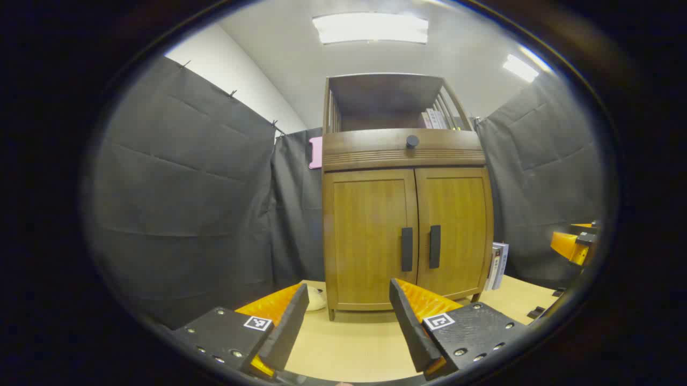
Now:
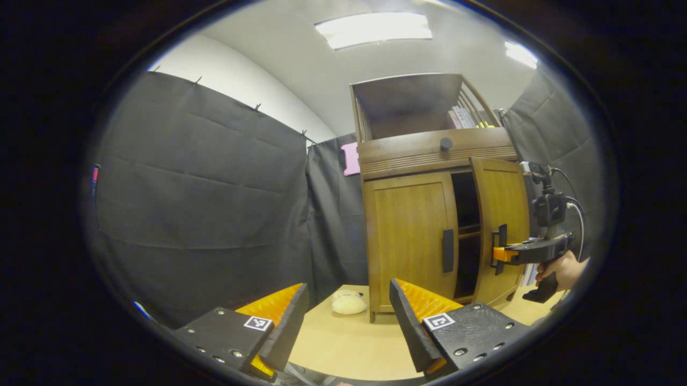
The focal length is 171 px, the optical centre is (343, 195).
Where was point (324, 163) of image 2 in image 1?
[290, 154]
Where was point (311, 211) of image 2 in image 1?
[273, 202]
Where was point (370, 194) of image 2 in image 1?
[329, 186]
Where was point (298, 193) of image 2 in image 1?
[260, 182]
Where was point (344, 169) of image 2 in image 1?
[310, 162]
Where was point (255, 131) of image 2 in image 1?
[227, 118]
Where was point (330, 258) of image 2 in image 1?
[289, 248]
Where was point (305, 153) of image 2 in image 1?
[272, 143]
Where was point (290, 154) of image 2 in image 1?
[256, 143]
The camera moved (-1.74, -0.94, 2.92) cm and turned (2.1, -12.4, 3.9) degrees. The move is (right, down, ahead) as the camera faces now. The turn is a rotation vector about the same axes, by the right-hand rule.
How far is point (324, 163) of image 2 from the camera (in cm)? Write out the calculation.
In image 1: (290, 154)
Lens distortion: too large to triangulate
Depth ≈ 114.8 cm
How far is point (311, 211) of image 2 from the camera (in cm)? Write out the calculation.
In image 1: (273, 202)
Lens distortion: small
Corrected for the turn = (273, 202) rotated by (-2.1, 12.4, -3.9) degrees = (314, 211)
Parallax in x = 314 - 311 = 3 px, too small to triangulate
Depth ≈ 112.6 cm
